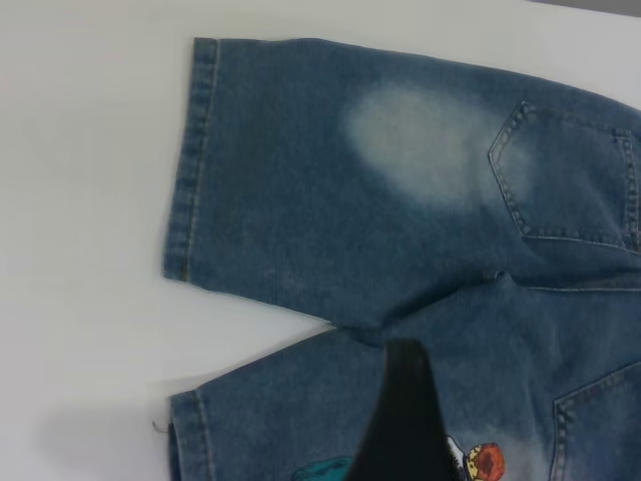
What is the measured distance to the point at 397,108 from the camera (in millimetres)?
484

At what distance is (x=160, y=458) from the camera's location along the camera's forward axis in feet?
1.201

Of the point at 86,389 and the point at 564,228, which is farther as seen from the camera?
the point at 564,228

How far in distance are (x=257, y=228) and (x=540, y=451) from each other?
0.811 ft

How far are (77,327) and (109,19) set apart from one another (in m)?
0.222

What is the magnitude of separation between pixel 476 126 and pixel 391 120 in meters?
0.076

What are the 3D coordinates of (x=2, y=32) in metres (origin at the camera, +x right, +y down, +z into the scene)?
(-0.219, -0.146, 0.416)

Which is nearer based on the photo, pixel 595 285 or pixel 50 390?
pixel 50 390

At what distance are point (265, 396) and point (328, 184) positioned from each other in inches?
6.10

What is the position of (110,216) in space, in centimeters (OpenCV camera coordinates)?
(-14.0, -2.1, 40.0)

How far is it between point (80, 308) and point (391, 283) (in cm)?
20.3

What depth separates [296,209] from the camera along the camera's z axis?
1.409 feet

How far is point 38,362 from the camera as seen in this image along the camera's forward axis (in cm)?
36.3

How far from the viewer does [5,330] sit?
1.191 ft

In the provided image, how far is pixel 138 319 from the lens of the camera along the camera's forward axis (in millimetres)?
386

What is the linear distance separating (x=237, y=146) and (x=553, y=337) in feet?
0.872

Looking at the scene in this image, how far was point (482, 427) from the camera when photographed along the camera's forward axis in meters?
0.417

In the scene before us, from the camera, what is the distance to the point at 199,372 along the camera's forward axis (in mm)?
386

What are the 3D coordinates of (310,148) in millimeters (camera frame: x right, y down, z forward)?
(-12, -73, 448)

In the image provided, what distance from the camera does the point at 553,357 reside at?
448 millimetres
